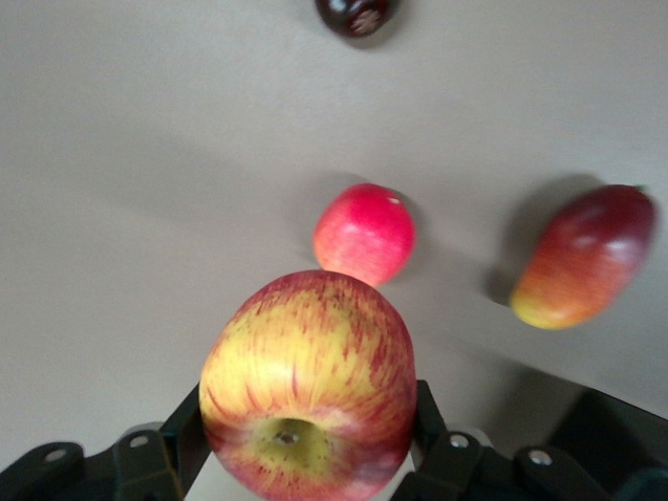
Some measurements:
farther item, the spot at 315,58 vs the spot at 146,236: The spot at 146,236.
estimated depth of the spot at 27,108: 14.8 inches.
distance camera to the spot at 647,18: 10.9 inches.
farther-by the spot at 443,262 vs the spot at 112,453: 9.6 inches.
depth to the spot at 457,293: 13.9 inches.
